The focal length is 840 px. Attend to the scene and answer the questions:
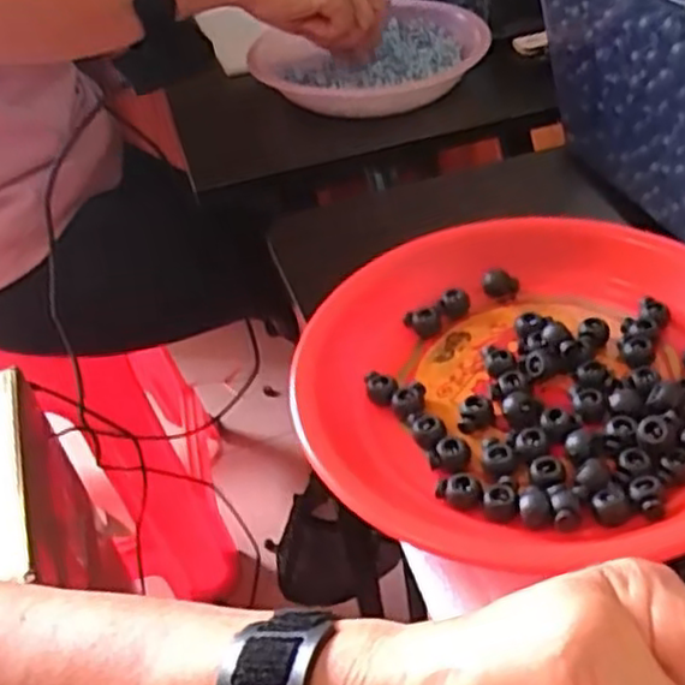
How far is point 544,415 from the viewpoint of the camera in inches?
14.57

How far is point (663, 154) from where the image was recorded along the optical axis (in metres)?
0.46

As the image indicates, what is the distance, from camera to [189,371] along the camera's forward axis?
149.8 cm

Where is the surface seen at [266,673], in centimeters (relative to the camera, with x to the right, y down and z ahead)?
(-2.5, 10.8, 27.5)

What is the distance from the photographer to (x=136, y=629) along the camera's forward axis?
12.69 inches

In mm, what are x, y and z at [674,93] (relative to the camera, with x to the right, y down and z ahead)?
(174, -131, 432)

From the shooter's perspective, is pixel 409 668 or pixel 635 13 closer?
pixel 409 668

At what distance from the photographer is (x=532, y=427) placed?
371mm

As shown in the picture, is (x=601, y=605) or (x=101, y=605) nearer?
(x=601, y=605)

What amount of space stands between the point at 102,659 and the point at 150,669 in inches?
0.83

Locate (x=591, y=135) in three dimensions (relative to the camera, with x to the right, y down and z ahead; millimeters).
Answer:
(166, -137, 550)

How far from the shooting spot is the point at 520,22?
2.371 ft

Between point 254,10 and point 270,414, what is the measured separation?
2.974 ft

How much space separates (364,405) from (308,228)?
202 mm

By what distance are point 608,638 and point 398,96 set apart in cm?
48.9

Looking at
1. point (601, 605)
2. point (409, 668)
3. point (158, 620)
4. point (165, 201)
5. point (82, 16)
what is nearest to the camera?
point (601, 605)

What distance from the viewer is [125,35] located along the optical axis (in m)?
0.62

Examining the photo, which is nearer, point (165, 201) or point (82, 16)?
point (82, 16)

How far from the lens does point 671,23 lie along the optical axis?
1.359ft

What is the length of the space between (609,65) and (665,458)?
0.26m

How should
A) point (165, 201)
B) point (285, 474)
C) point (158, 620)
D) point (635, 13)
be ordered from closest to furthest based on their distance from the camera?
point (158, 620) < point (635, 13) < point (165, 201) < point (285, 474)

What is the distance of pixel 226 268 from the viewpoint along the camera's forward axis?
97.5cm

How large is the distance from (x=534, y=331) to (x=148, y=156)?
2.191 feet
